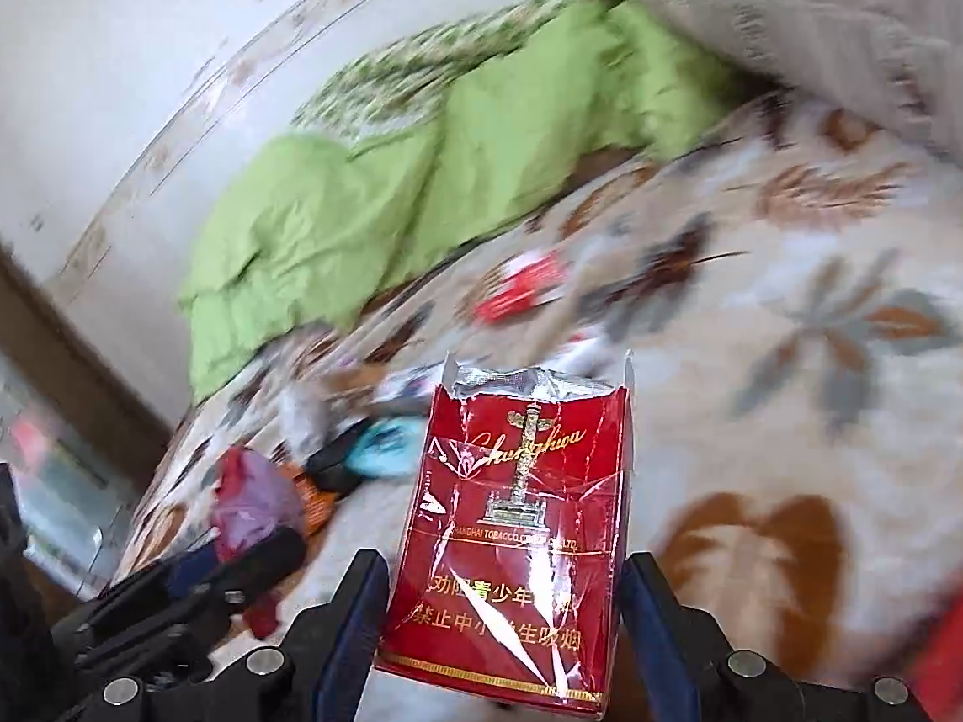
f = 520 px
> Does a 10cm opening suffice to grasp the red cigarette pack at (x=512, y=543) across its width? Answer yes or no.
Yes.
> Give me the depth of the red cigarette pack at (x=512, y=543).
Maybe 11cm.
